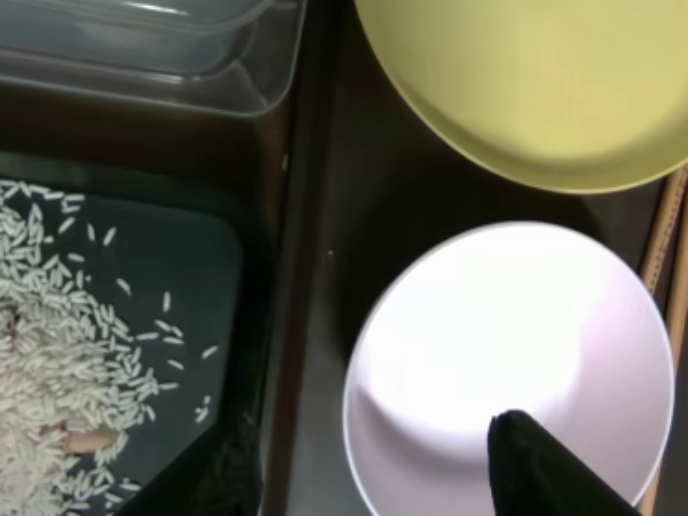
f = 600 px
Query: gap between jaw tips and the white bowl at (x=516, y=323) in inches? No need to be exact. Format: JSON
Result: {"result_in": 6}
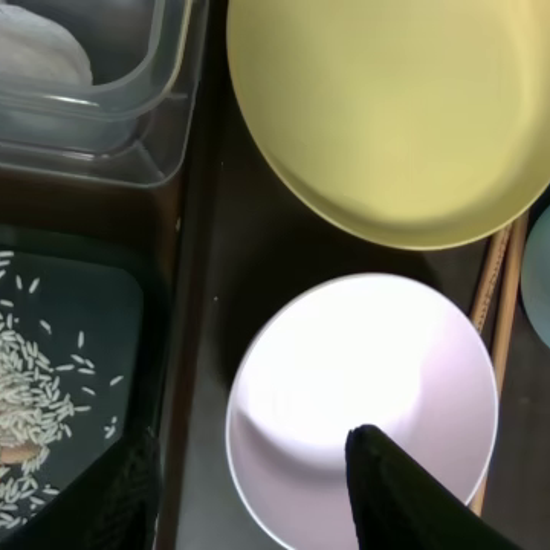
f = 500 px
Query: gap between jaw tips and the white bowl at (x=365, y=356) in inches? No need to be exact. Format: JSON
Result: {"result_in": 6}
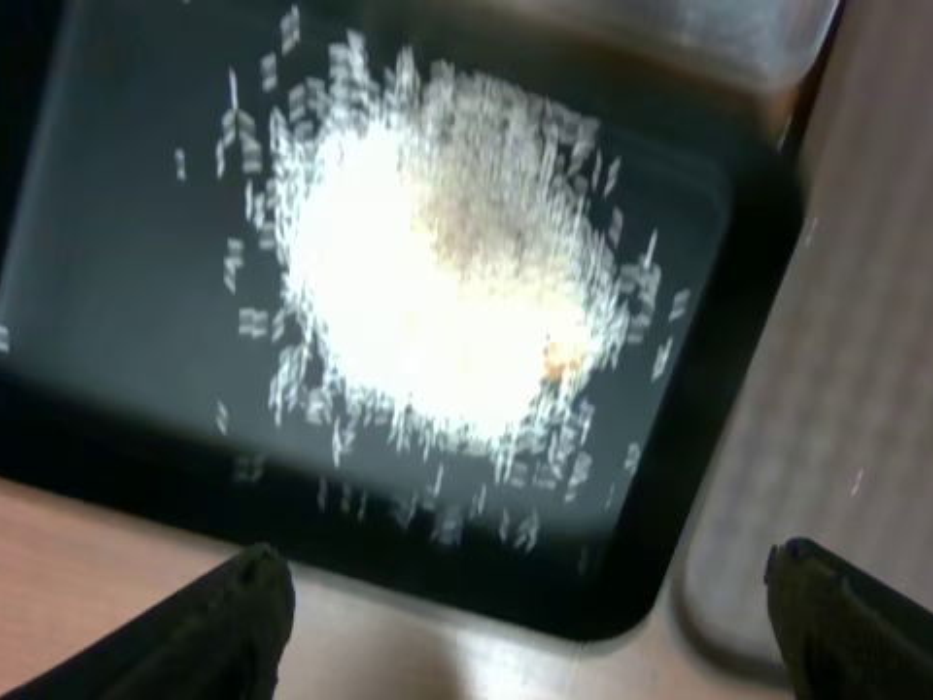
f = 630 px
Query: gap between jaw tips and the black tray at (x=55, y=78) in inches? No need to be exact. Format: JSON
Result: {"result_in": 10}
